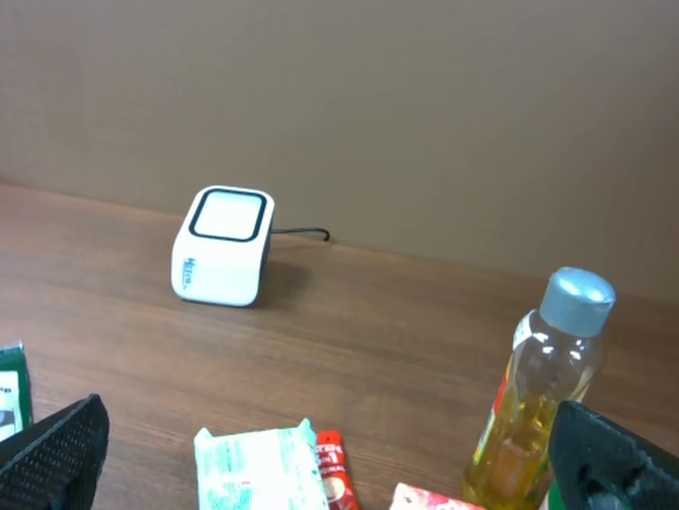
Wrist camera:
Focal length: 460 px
[request] Suppose the camera sits at the origin with axes x right, y up, z backward. Where, in metres, is the white barcode scanner?
[reply] (-0.107, 0.012, -0.462)
[request] In metres, what is the displacement from the camera's optical center to the pale green packet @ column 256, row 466? Use the axes x right, y up, z backward.
[reply] (-0.042, -0.123, -0.265)
[request] Where is the oil bottle located with respect to the camera? Answer as x, y, z in metres, with axes x right, y up, z backward.
[reply] (0.118, -0.051, -0.235)
